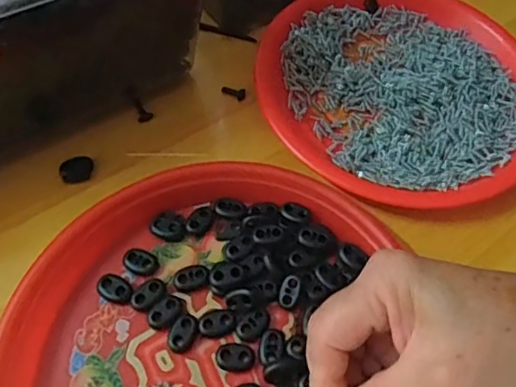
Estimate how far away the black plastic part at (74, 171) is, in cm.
37.5
